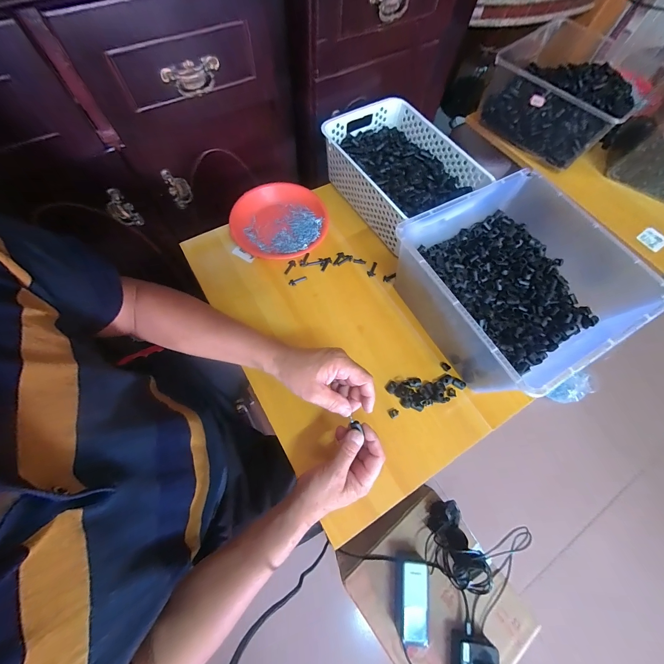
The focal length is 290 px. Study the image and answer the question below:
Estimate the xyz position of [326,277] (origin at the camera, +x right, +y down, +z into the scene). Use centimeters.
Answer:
(-1.0, -10.5, 55.4)

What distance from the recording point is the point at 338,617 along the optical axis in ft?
3.41

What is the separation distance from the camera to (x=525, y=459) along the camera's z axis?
98.7cm

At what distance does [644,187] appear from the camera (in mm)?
686

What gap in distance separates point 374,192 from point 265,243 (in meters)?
0.23

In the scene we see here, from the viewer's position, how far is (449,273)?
500 millimetres

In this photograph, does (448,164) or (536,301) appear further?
(448,164)

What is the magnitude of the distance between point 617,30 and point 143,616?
2.02 metres

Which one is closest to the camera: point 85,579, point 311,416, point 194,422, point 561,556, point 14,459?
point 14,459

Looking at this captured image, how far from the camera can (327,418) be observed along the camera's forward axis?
1.509 feet

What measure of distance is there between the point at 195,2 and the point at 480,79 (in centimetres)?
144.5

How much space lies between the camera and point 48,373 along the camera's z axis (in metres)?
0.22

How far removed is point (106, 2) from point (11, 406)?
0.48 metres

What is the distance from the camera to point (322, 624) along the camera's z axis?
3.384 ft

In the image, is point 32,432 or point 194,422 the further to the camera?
point 194,422

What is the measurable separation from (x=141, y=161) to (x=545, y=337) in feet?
2.54

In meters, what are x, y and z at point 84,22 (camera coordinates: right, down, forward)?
(-0.303, -0.380, 0.350)

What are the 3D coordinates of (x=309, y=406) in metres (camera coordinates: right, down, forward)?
(-0.037, 0.123, 0.470)

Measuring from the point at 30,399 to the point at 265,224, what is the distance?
47.7 centimetres

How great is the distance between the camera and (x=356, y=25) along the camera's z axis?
47.8cm

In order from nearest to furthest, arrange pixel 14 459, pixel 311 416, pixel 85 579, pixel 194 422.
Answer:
pixel 14 459 < pixel 85 579 < pixel 194 422 < pixel 311 416

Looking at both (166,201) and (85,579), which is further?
(166,201)

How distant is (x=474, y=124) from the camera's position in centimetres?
74.5
